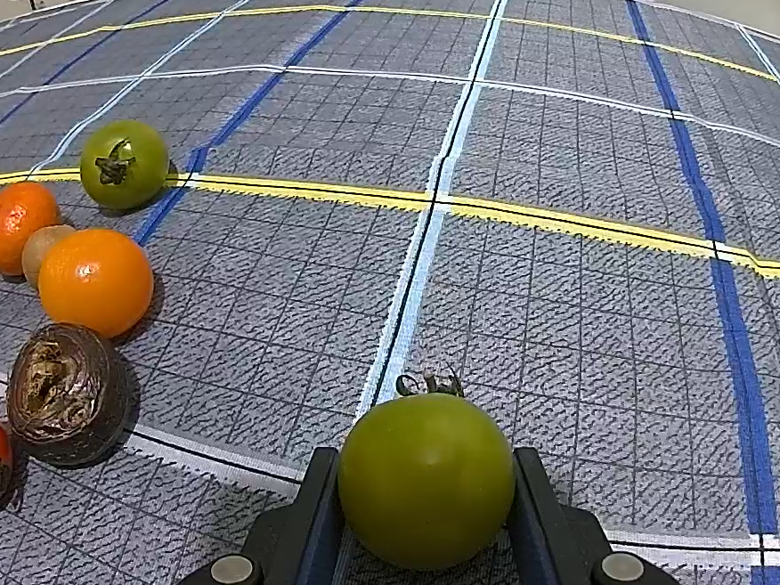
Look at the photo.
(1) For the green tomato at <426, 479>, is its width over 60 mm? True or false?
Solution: false
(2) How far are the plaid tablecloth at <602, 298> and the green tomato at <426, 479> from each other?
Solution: ~95 mm
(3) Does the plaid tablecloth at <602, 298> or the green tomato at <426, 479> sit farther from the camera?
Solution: the plaid tablecloth
